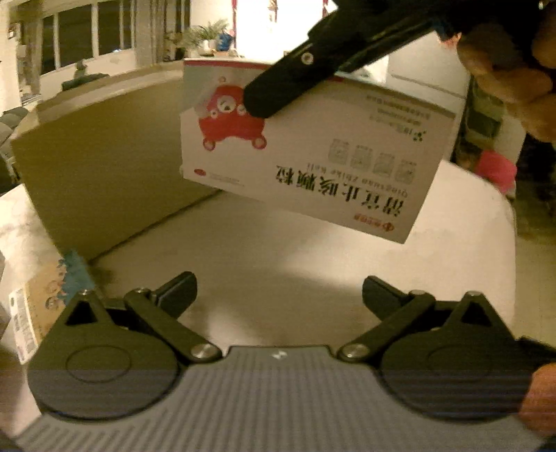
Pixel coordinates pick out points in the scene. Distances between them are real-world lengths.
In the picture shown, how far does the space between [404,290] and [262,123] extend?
5.87 inches

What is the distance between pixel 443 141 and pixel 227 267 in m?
0.160

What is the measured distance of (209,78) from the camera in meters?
0.125

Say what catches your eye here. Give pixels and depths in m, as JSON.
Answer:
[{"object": "worktop", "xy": [278, 264], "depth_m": 0.189}, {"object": "carton", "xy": [313, 156], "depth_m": 0.133}, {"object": "brown storage box", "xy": [104, 167], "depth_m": 0.154}]

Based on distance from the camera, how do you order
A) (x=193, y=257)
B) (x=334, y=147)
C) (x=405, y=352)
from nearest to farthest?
(x=405, y=352) → (x=334, y=147) → (x=193, y=257)

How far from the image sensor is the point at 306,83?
0.102m

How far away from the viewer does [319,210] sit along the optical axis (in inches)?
5.82

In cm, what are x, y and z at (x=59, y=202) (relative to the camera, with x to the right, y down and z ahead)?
(-15.7, -1.0, 13.3)

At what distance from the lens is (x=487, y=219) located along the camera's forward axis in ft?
0.802

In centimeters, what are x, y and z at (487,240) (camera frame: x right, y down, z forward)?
(22.2, 2.5, 21.4)

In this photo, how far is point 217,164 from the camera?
15.4 cm

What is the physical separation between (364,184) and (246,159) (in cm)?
6.7

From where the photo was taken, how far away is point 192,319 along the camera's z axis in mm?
148

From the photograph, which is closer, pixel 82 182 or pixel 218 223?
pixel 82 182

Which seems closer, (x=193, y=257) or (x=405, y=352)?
(x=405, y=352)

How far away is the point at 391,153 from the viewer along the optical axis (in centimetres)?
11.7

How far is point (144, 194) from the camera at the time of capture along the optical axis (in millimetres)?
194

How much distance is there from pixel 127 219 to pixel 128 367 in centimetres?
17.3
